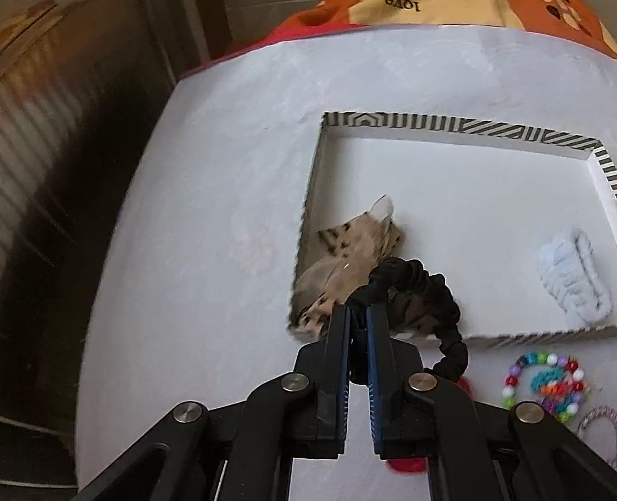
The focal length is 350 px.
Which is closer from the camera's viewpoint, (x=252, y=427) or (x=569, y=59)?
(x=252, y=427)

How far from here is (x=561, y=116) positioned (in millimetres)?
332

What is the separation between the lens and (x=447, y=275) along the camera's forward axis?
266mm

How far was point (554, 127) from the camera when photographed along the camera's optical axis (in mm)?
332

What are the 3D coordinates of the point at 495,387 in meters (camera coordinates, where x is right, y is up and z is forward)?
(0.134, -0.106, 0.215)

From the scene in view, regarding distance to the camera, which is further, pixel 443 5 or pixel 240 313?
pixel 443 5

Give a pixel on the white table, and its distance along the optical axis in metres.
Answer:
(225, 186), 0.343 metres

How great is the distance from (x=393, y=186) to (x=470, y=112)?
147 mm

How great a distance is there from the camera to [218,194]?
1.111 feet

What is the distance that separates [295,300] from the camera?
0.236 m

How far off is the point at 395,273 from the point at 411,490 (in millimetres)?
168

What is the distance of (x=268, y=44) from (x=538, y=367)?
1.544 feet

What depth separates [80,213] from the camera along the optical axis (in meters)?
0.390

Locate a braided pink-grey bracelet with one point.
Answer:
(607, 427)

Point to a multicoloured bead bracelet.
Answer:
(545, 379)

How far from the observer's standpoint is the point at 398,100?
0.359m

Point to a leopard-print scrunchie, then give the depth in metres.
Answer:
(354,253), 0.244 metres

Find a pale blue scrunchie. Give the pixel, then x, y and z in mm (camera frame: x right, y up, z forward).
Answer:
(576, 278), at (201, -26, 205)

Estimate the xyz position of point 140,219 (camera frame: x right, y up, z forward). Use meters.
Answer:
(-0.178, 0.029, 0.334)

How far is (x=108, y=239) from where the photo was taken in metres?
0.451

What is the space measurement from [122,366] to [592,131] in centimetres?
60.3

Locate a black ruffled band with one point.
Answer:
(418, 288)

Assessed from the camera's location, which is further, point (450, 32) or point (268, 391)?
point (450, 32)
